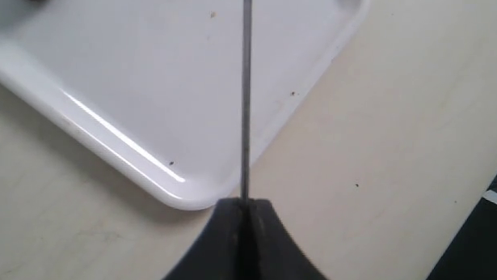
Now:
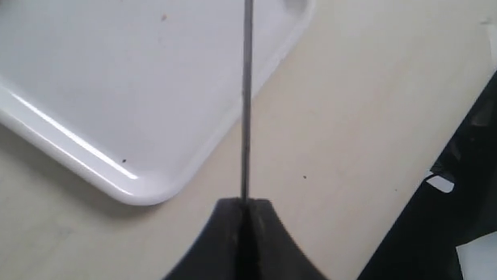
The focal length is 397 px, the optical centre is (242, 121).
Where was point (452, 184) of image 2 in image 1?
out of view
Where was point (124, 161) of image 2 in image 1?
[171, 163]
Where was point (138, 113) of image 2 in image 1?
[186, 114]
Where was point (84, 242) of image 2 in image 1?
[130, 246]
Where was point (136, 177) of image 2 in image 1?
[183, 180]
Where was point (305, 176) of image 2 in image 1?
[357, 184]
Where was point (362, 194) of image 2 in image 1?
[420, 205]
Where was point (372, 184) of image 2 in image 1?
[430, 195]
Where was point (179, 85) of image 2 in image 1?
[228, 85]
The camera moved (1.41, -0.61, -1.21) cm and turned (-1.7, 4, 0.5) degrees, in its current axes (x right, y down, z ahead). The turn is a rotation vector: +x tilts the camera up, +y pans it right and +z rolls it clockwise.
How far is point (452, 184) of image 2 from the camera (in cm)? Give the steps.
Same point in image 1: out of view, so can't triangulate
Estimated depth ≈ 47.7 cm
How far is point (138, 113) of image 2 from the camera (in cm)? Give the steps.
Same point in image 1: (186, 114)
Lens distortion: small
Without the rotation = (186, 114) rotated by (1.7, -4, -0.5) degrees = (157, 103)
Shift in x = 157 - 138 = 19 px
Pixels from centre = 157 - 242 = -85 px
Depth = (focal length × move right - pixels from centre × move ahead) / shift = (397 × 1.41 - (-85) × (-1.21)) / 19 = (559.77 - 102.85) / 19 = 456.92 / 19 = 24.0 cm
